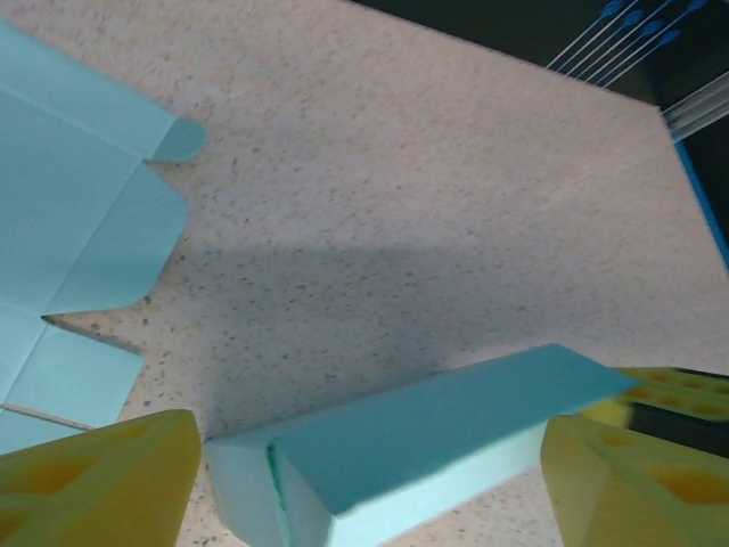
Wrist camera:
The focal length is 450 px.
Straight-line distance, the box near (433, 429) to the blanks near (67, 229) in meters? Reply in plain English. The distance from the box near (433, 429) to the blanks near (67, 229) is 0.200 m.
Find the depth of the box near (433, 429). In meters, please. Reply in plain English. The distance between the lens and the box near (433, 429) is 0.149 m.
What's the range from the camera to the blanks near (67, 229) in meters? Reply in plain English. Seen from the camera, the blanks near (67, 229) lie at a depth of 0.220 m.
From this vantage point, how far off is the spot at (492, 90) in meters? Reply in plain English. In this image, the depth of the spot at (492, 90) is roughly 0.448 m.
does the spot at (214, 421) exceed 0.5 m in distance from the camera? No.
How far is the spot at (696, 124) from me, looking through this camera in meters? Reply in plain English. Judging by eye, the spot at (696, 124) is 0.624 m from the camera.
